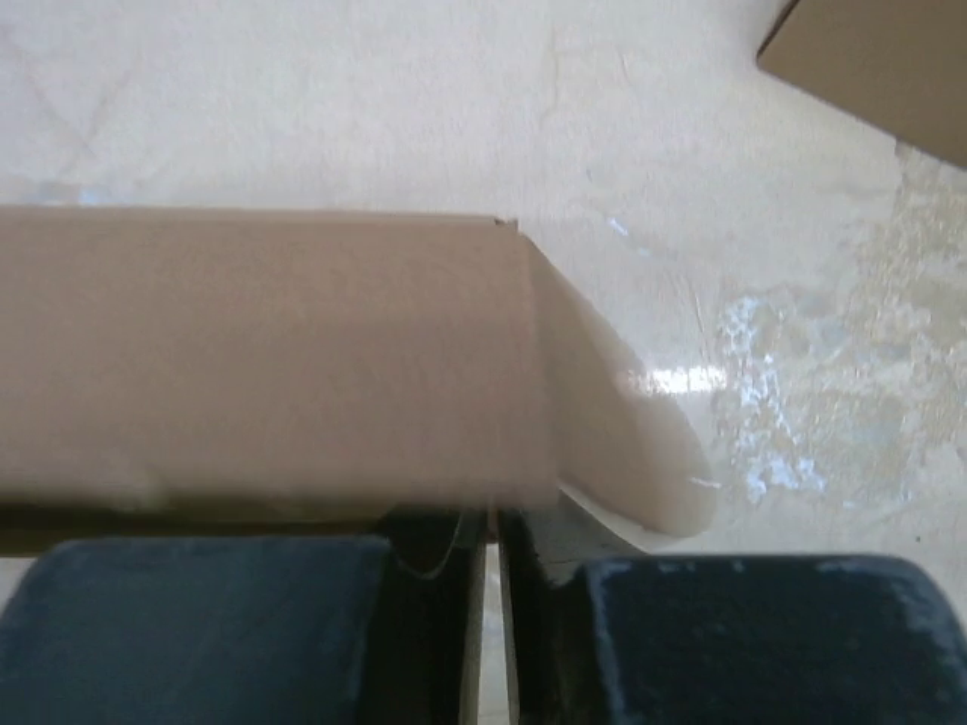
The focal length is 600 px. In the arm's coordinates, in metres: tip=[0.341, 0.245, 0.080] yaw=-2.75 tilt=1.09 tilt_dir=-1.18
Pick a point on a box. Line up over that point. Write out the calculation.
Box: at (884, 59)
Where the gripper would land: (491, 460)
Error right in the image ≈ 0.139 m
Error up in the image ≈ 0.138 m
Image right, in the arm's axes = (cos(yaw), sin(yaw)) = (cos(-2.75), sin(-2.75)) = (-0.924, -0.382)
Image up, in the arm's axes = (-sin(yaw), cos(yaw)) = (0.382, -0.924)
Move = error right · image right + error up · image up = 0.139 · (-0.924, -0.382) + 0.138 · (0.382, -0.924) = (-0.076, -0.181) m
Target = tip + move = (0.341, 0.245) + (-0.076, -0.181) = (0.265, 0.064) m
Distance to move = √((-0.076)² + (-0.181)²) = 0.196 m
Lined up before moving (within 0.02 m)? 0.196 ≥ 0.02, so no
